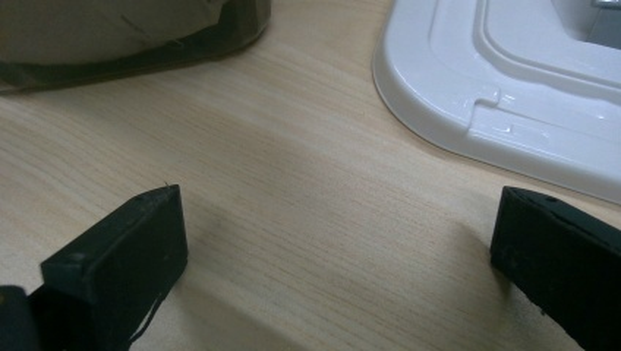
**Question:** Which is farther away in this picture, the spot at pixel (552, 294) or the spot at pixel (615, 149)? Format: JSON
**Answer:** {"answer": "spot at pixel (615, 149)"}

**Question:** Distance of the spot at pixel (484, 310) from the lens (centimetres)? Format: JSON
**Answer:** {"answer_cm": 9.1}

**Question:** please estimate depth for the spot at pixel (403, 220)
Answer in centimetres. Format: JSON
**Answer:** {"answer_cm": 10.3}

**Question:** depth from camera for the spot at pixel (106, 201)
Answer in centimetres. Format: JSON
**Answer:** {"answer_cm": 10.6}

